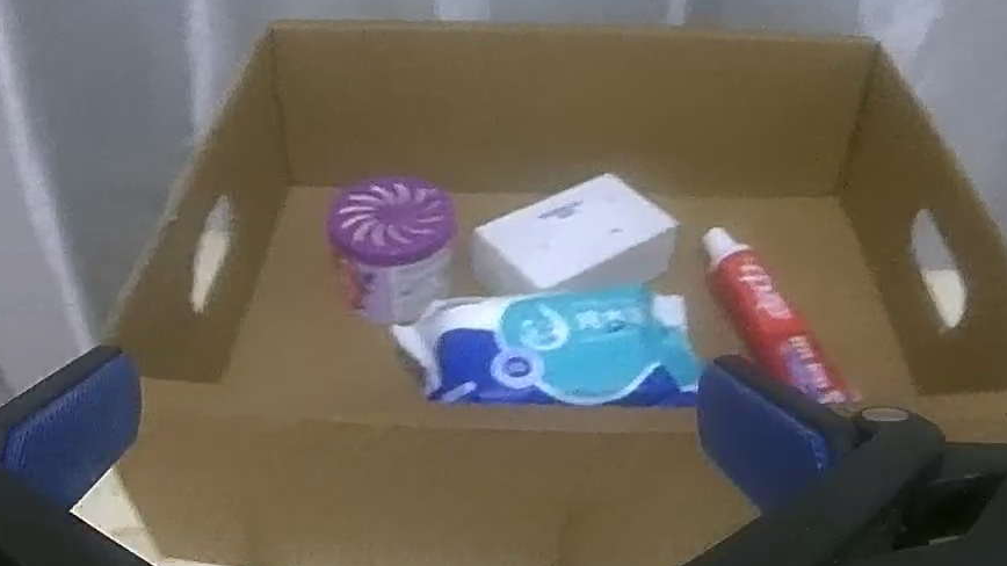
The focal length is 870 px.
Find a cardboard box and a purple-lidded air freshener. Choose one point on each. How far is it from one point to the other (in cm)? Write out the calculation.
Cardboard box: at (290, 447), depth ≈ 30.6 cm
Purple-lidded air freshener: at (388, 226), depth ≈ 46.6 cm
Gap across the image ≈ 7.8 cm
Depth gap = 46.6 - 30.6 = 16.0 cm
Distance = √(gap across the image² + depth gap²) = √(7.8² + 16.0²) = 17.8 cm
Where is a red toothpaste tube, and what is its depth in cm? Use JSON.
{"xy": [774, 332], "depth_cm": 41.2}
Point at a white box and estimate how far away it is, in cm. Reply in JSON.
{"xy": [593, 232], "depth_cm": 47.4}
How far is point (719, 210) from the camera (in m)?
0.529
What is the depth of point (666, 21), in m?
0.598
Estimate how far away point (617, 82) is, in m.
0.517
